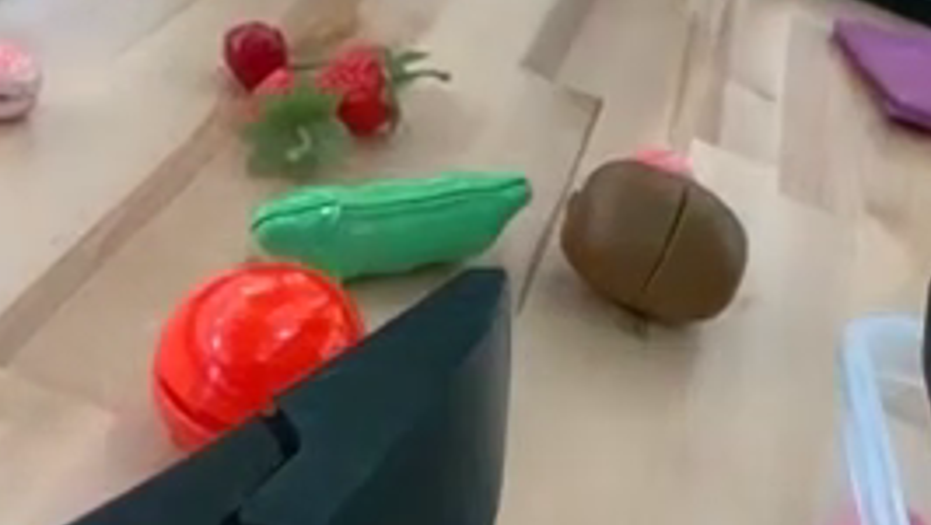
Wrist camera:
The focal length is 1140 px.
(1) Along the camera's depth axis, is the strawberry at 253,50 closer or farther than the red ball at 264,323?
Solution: Farther.
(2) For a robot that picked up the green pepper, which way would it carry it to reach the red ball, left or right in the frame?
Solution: Left.
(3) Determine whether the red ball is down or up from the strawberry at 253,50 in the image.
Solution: Down.
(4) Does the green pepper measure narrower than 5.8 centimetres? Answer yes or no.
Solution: Yes.
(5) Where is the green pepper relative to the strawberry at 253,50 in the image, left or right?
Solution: Right.
